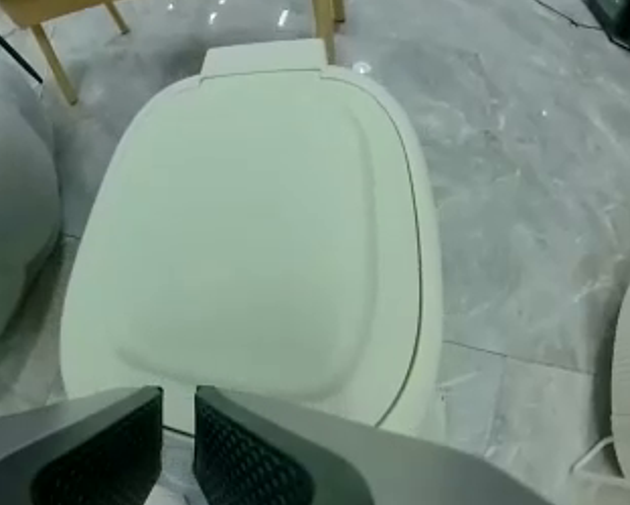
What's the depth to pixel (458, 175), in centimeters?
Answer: 68 centimeters.
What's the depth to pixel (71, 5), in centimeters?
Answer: 42 centimeters.
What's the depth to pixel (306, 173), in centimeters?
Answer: 19 centimeters.
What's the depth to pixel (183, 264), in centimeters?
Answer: 16 centimeters.
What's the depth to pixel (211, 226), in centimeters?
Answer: 16 centimeters.
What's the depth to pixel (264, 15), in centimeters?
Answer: 90 centimeters.
